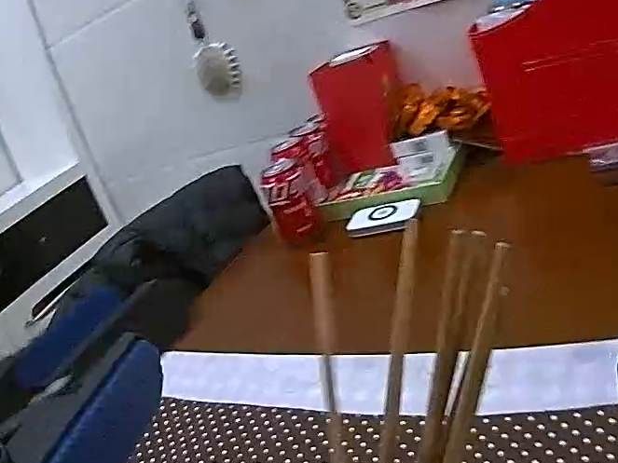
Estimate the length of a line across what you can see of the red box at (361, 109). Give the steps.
Actual span ≈ 13.0 cm
Edge pixels: (324, 119), (399, 99)
Span in the image = sqrt((399 - 324)^2 + (119 - 99)^2) = 78 px
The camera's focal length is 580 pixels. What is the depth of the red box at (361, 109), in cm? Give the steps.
Distance = focal length * actual span / span in the image = 580 * 13.0 / 78 = 96.7 cm
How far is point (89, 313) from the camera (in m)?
0.221
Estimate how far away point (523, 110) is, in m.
0.807
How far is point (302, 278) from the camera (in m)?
0.718
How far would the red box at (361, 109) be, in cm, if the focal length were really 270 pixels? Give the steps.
Distance = focal length * actual span / span in the image = 270 * 13.0 / 78 = 45.0 cm
